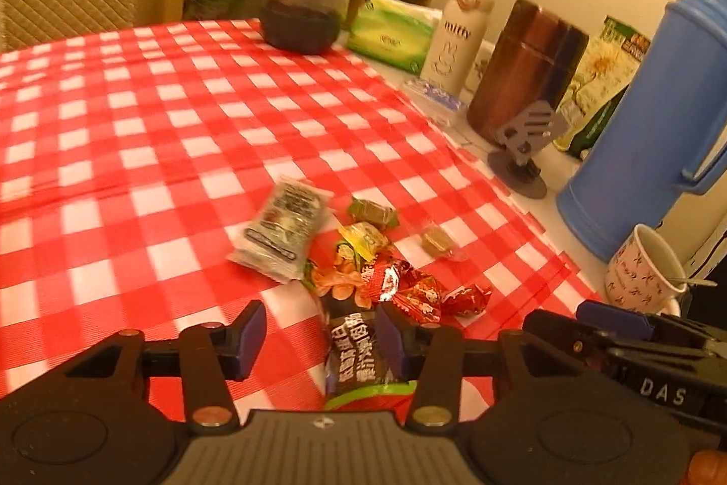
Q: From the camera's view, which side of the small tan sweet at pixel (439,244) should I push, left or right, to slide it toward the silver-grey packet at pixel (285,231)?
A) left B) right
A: B)
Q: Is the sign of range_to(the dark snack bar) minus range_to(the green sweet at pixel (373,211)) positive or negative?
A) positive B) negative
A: B)
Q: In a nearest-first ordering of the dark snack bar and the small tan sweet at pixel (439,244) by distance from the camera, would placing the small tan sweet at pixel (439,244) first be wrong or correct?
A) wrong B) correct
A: A)
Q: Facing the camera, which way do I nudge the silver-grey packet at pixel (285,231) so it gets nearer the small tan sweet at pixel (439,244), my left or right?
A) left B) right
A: A)
